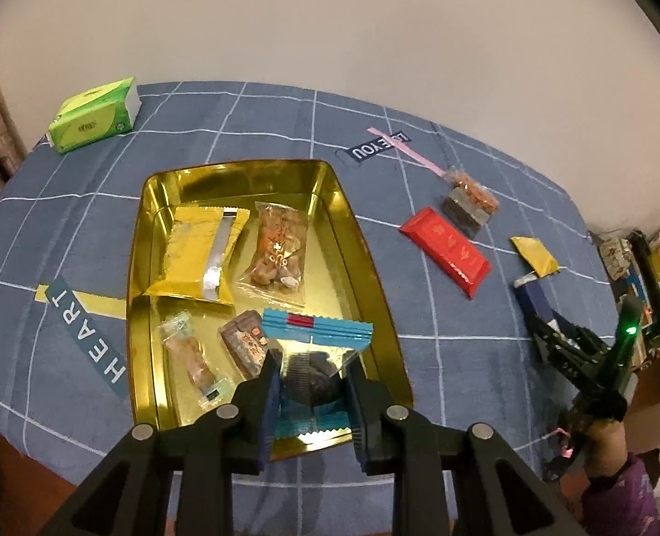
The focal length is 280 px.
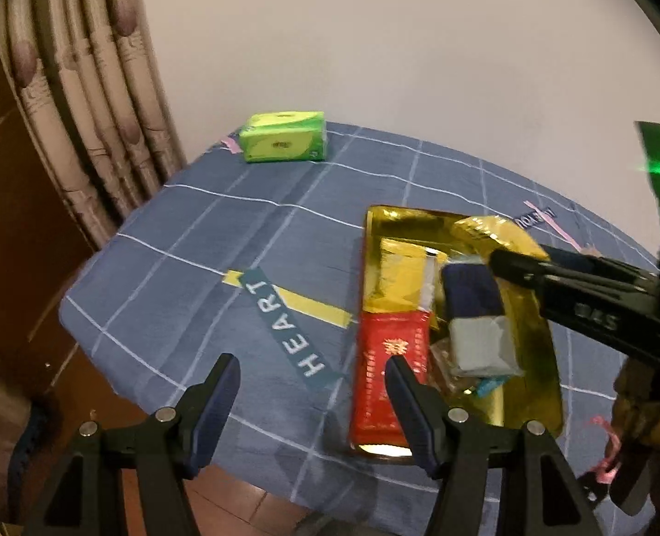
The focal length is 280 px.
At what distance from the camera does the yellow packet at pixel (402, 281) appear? ~260 mm.
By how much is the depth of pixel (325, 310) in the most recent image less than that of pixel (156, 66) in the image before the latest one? 86 mm.
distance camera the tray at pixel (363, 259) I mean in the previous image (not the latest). ~222 mm.
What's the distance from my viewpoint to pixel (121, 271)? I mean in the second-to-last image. ~204 mm.
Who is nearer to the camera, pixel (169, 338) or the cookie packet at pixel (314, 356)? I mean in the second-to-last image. The cookie packet at pixel (314, 356).
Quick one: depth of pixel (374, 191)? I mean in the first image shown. ~326 mm.
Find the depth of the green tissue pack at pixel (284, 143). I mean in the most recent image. ~414 mm.
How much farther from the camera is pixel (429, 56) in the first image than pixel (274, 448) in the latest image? 188 mm.
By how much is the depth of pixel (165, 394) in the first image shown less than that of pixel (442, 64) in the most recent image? 218 mm.
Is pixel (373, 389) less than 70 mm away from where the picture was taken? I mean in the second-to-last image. No.
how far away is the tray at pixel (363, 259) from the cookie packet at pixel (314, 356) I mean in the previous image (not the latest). ~136 mm.
